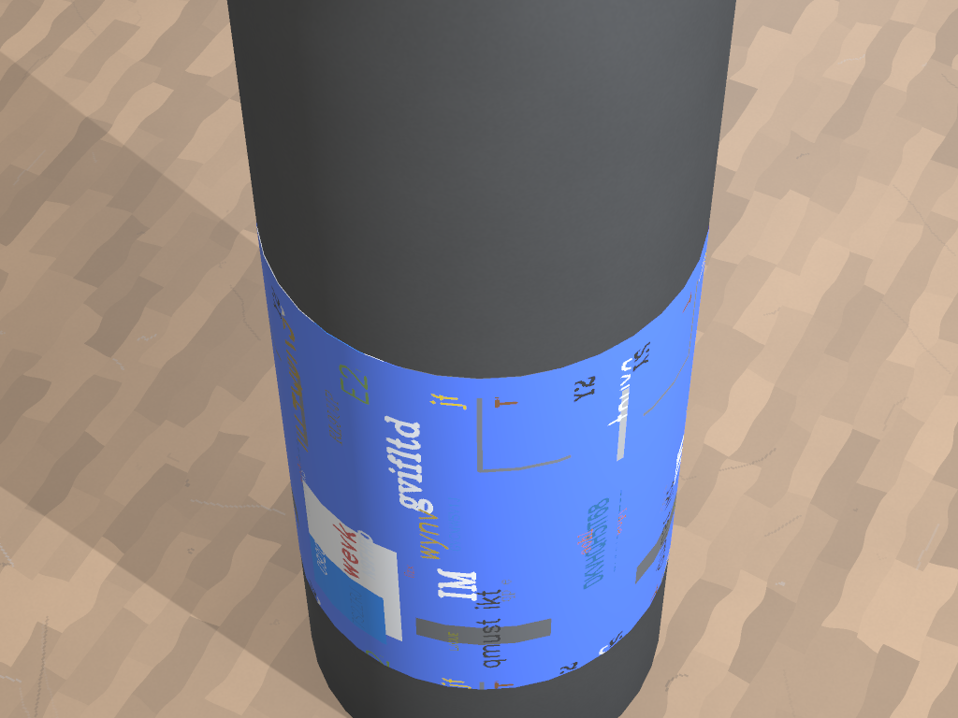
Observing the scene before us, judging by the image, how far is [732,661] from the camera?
524 mm

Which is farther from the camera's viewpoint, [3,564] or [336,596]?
[3,564]

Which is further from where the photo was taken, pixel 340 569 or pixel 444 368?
pixel 340 569

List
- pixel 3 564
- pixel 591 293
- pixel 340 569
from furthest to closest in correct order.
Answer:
pixel 3 564 > pixel 340 569 > pixel 591 293

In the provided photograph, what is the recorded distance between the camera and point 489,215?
349 millimetres

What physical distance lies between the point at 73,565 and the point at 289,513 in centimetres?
5.7

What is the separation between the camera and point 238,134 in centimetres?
63.6

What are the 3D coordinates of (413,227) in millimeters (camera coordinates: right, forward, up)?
(-11, 354, 22)

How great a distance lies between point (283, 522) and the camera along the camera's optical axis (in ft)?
1.806

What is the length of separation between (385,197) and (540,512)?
96mm

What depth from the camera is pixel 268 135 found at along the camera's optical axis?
36.3cm

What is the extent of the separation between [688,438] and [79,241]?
0.185 m

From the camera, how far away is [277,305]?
16.00 inches

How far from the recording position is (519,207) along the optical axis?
34.8cm

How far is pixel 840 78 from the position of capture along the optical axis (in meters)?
0.649

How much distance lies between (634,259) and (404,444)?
6.3cm

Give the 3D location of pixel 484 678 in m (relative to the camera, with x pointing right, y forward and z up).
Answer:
(0.001, 0.471, -0.071)

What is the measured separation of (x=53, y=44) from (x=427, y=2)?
0.366m

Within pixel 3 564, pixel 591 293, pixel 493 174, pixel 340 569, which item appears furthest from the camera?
pixel 3 564

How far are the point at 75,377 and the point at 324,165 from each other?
246mm

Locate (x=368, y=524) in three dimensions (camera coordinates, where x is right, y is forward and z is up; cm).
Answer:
(-2.3, 43.5, -3.4)

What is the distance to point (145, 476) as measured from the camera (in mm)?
560

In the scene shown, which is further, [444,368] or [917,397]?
[917,397]
